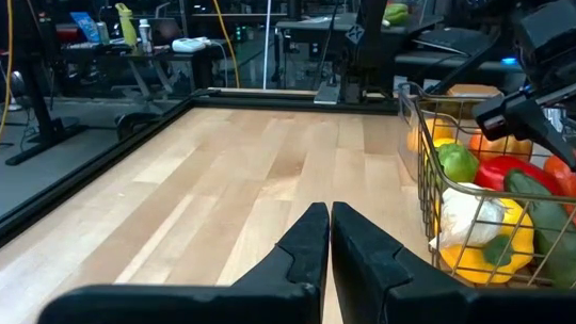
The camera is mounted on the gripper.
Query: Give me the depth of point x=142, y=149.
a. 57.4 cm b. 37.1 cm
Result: a.
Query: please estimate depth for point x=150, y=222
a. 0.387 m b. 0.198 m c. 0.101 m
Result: a.
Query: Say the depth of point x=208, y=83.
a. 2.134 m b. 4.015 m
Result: a.
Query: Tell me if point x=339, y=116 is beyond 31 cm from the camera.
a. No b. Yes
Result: b.
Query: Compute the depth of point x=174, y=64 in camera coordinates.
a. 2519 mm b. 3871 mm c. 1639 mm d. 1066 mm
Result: a.
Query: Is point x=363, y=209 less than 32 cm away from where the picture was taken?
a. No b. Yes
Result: a.
